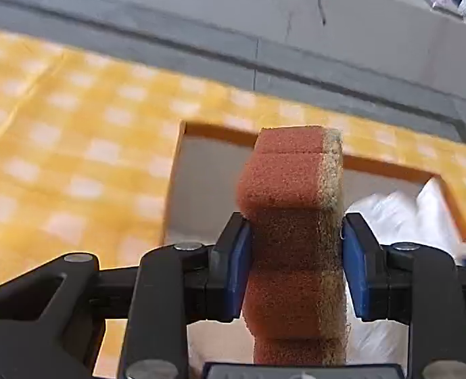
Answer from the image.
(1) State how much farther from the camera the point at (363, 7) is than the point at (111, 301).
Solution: 1.43m
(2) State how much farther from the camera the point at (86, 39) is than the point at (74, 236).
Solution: 1.00m
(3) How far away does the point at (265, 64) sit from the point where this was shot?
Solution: 1.52m
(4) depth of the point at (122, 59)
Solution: 1.35m
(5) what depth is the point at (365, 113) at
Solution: 1.46m
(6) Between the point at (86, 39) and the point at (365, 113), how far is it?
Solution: 0.85m
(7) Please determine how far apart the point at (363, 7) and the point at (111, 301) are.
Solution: 1.62m
